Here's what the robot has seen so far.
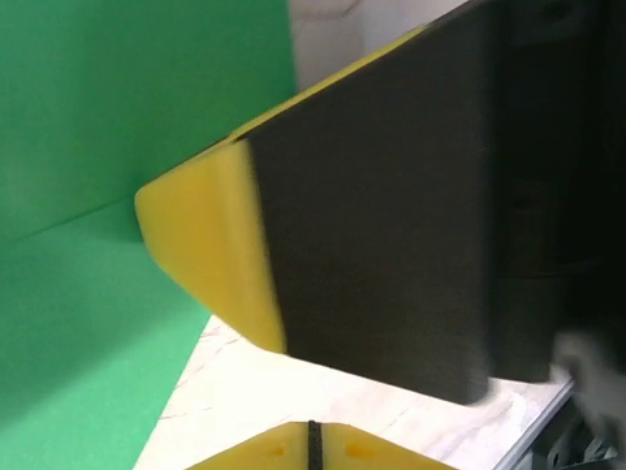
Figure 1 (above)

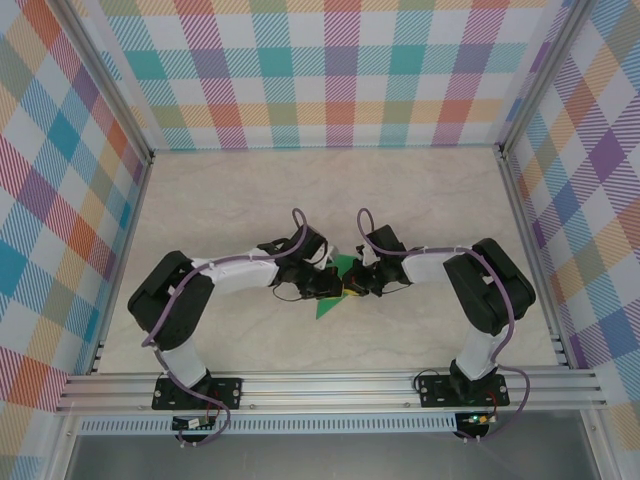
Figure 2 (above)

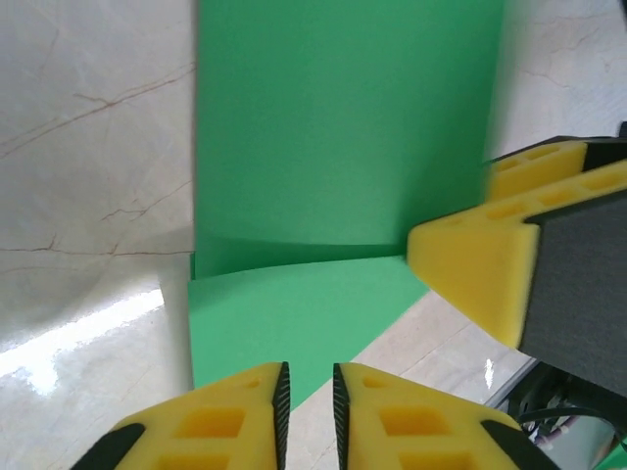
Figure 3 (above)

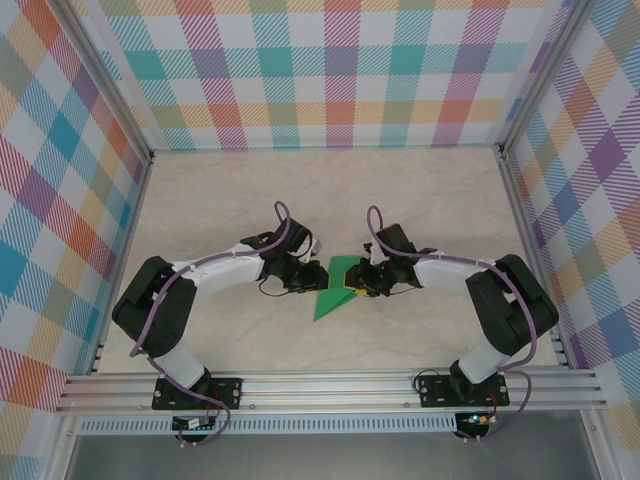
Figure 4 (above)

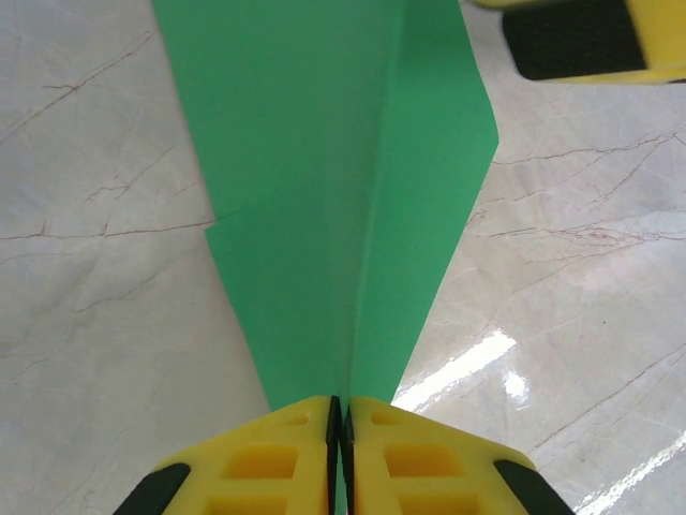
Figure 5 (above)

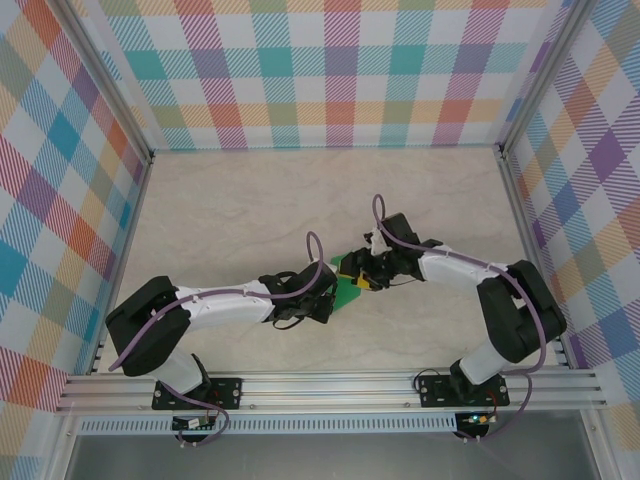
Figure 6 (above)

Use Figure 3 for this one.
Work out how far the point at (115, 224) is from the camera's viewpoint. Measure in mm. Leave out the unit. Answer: 105
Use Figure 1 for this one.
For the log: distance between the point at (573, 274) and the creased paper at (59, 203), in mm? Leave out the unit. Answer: 88
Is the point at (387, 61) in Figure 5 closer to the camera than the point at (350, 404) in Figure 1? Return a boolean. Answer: true
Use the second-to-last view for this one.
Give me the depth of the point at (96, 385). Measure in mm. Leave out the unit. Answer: 111
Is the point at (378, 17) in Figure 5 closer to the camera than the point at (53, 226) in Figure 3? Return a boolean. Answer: false
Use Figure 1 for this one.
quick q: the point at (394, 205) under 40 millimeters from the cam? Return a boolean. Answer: false
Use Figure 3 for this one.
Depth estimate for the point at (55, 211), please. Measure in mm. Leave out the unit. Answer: 96
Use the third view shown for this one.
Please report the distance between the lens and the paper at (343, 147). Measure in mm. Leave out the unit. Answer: 129
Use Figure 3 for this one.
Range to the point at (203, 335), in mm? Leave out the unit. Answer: 129
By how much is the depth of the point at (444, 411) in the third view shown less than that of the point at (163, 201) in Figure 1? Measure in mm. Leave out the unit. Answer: 25
